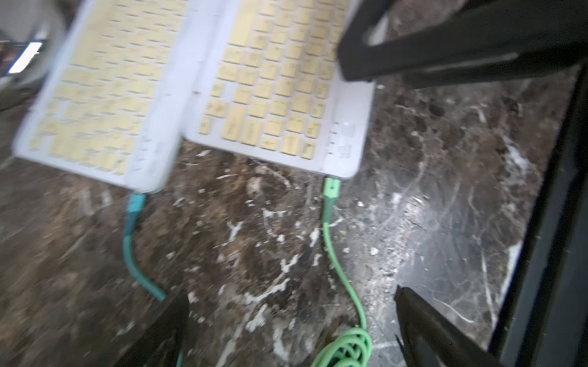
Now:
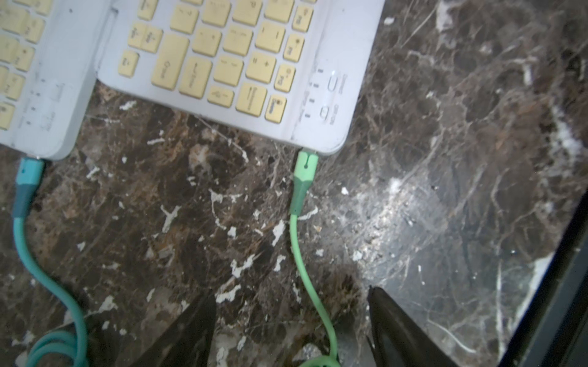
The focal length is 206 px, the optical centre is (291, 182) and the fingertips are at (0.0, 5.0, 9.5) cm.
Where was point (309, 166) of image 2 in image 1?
[334, 187]
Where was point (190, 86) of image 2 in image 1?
[248, 138]
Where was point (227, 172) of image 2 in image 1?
[275, 195]
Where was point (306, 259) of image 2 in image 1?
[337, 256]
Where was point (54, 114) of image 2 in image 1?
[154, 162]
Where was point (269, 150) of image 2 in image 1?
[304, 178]
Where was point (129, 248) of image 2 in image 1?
[205, 254]
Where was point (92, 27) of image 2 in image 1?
[181, 104]
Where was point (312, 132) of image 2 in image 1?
[334, 164]
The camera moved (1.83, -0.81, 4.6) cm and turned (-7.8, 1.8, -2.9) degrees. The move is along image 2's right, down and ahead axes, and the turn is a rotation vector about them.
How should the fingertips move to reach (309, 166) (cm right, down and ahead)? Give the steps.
In image 1: (334, 187)
Lens distortion: small
Corrected for the turn = (334, 187) rotated by (7.8, -1.8, 2.9) degrees = (328, 161)
Disparity in x = 328 - 309 = 19 px
Pixels from centre = 328 - 291 = 37 px
Depth = (focal length * move right - pixels from centre * move ahead) / disparity = (206 * 1.83 - 37 * 4.6) / 19 = (376.98 - 170.2) / 19 = 206.78 / 19 = 10.9 cm
Right of the camera = (x - centre x) * depth / focal length = (309 - 291) * 10.9 / 206 = 1.0 cm
Down from the camera = (y - centre y) * depth / focal length = (166 - 182) * 10.9 / 206 = -0.8 cm
Offset = (right, down, depth) - fingertips = (1.0, -0.8, 10.9) - (0.0, 5.0, 9.5) = (1.0, -5.8, 1.4) cm
Would the fingertips close on that exact spot? no
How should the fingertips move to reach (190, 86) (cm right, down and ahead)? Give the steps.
In image 1: (248, 138)
Lens distortion: small
Corrected for the turn = (248, 138) rotated by (7.8, -1.8, 2.9) degrees = (242, 105)
Disparity in x = 242 - 190 = 52 px
Pixels from centre = 242 - 291 = -49 px
Depth = (focal length * move right - pixels from centre * move ahead) / disparity = (206 * 1.83 - (-49) * 4.6) / 52 = (376.98 - (-225.4)) / 52 = 602.38 / 52 = 11.6 cm
Right of the camera ~ -5.7 cm
Down from the camera ~ -5.1 cm
Offset = (right, down, depth) - fingertips = (-5.7, -5.1, 11.6) - (0.0, 5.0, 9.5) = (-5.7, -10.1, 2.1) cm
Would the fingertips close on that exact spot? no
